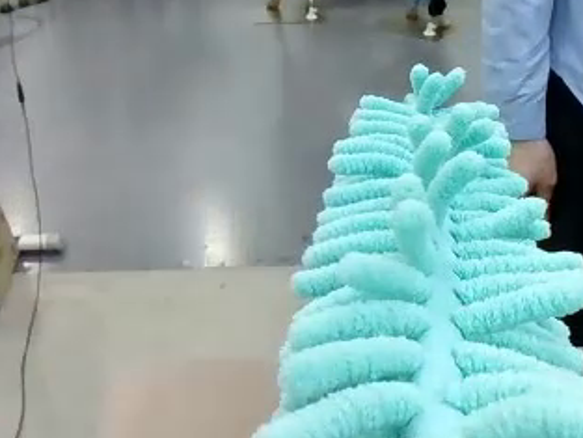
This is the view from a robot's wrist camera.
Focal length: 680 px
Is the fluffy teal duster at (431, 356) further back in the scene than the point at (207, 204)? Nope
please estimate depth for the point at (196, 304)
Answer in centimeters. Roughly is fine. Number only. 183
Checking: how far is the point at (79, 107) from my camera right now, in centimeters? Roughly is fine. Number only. 282
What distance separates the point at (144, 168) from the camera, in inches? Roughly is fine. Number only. 95
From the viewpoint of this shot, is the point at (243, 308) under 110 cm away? Nope
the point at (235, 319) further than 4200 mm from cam Nope
